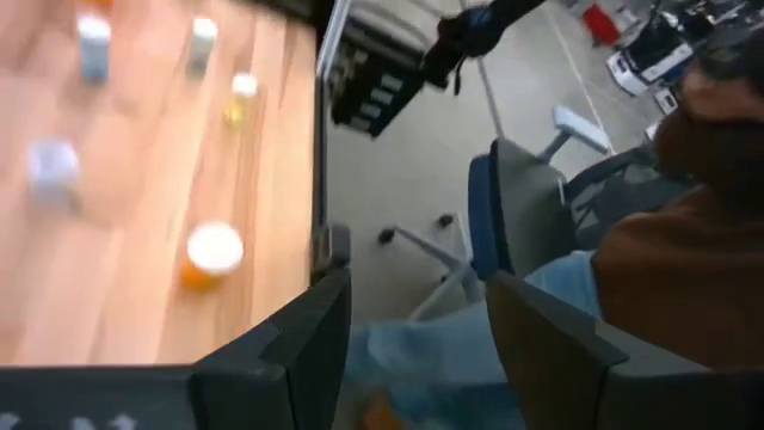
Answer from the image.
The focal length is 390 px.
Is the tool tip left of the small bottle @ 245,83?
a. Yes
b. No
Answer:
b
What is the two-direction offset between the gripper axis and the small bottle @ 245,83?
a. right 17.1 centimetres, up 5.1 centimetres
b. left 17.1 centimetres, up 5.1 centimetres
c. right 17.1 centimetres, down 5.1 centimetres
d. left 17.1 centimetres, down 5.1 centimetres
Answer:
b
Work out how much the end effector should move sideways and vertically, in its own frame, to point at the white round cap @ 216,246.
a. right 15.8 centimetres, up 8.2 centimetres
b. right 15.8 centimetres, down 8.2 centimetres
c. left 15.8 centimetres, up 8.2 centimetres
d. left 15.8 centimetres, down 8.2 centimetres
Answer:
d
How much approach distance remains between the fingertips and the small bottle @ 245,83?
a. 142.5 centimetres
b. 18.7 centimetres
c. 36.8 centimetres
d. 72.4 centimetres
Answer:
c
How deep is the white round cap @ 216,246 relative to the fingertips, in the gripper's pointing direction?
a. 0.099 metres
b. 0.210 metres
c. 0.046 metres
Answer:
b
